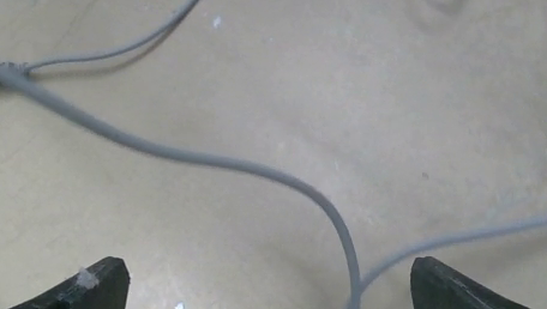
**Question:** Depth to the spot at 269,24, please. In millimeters, please. Just the number.
**Answer:** 302

**Question:** Report the depth value at the spot at 372,10. In millimeters, please. Just the number.
**Answer:** 283

**Question:** How far would I have to move to get from the spot at 210,248 to the spot at 137,213 in a straight line in millimeters? Just the number.
**Answer:** 51

**Question:** Could you estimate how far the spot at 137,213 is from the camera in millimeters? Just the number.
**Answer:** 291

**Question:** Is the spot at 427,44 nearer than 500 mm to the camera or not?
**Answer:** Yes

**Question:** How far into the scene is the spot at 210,248, counting from the camera in millimeters? Just the number.
**Answer:** 268

**Question:** What's the range from the camera to the spot at 200,91 in millimeters? Just the number.
**Answer:** 303

**Question:** What's the camera depth reading for the spot at 120,146 in millimeters? Just the number.
**Answer:** 310

